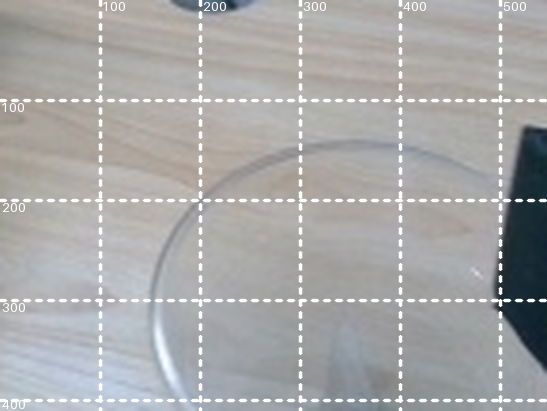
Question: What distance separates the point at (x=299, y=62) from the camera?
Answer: Seen from the camera, the point at (x=299, y=62) lies at a depth of 31.7 centimeters.

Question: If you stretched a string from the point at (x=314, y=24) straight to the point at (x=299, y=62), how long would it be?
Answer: The actual distance between the point at (x=314, y=24) and the point at (x=299, y=62) is close to 2.4 centimeters.

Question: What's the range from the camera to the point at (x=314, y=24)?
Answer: From the viewpoint of this photo, the point at (x=314, y=24) is 33.1 centimeters away.

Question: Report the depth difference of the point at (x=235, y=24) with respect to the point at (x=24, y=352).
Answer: Depth-wise, the point at (x=235, y=24) exceeds the point at (x=24, y=352) by 9.4 centimeters.

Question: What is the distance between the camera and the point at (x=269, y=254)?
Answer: In camera coordinates, the point at (x=269, y=254) has a depth of 16.6 centimeters.

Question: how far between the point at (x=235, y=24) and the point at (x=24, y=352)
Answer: distance from the point at (x=235, y=24) to the point at (x=24, y=352) is roughly 16.1 centimeters

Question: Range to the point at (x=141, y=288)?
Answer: The photo places the point at (x=141, y=288) at a depth of 25.3 centimeters.

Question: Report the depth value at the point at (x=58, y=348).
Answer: The range from the camera to the point at (x=58, y=348) is 24.0 centimeters.

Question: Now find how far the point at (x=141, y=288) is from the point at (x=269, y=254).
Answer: The distance from the point at (x=269, y=254) to the point at (x=141, y=288) is 9.7 centimeters.

